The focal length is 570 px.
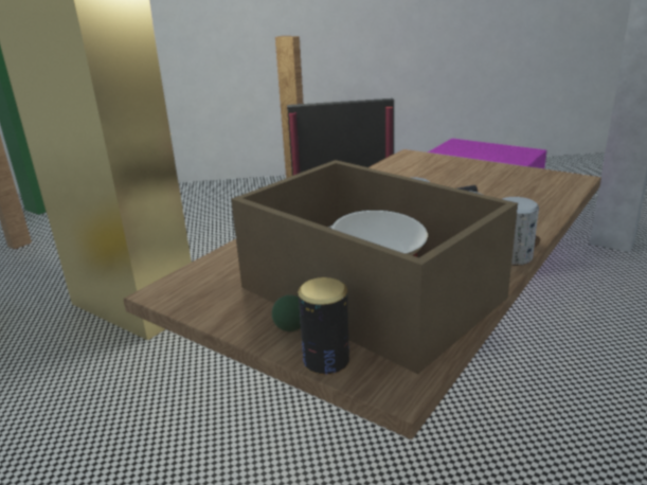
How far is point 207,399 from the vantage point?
1.943 metres

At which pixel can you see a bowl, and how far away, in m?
[384, 230], 0.939 m

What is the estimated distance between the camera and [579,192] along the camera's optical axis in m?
1.358

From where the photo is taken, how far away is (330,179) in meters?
1.096

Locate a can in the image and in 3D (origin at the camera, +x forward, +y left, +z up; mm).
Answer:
(324,325), at (743, -1, -109)

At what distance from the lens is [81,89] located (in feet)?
6.195

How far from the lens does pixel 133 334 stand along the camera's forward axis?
2.326 m

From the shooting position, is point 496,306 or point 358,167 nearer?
point 496,306

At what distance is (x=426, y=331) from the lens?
0.759 m

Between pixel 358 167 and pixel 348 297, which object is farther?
pixel 358 167

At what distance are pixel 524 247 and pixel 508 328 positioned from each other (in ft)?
4.313

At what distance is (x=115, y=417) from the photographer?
1883 mm

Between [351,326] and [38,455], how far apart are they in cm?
139.6

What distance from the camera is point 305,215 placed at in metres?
1.070

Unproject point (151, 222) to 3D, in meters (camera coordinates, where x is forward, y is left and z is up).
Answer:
(2.162, 0.656, 0.075)

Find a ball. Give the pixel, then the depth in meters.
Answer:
[287,313], 0.849 meters

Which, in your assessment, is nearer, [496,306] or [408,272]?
[408,272]

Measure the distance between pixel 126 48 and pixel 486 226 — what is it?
155.9 centimetres

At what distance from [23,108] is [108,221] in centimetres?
55.4

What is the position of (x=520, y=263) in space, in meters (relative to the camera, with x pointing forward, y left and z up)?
(1.035, -0.361, -0.038)
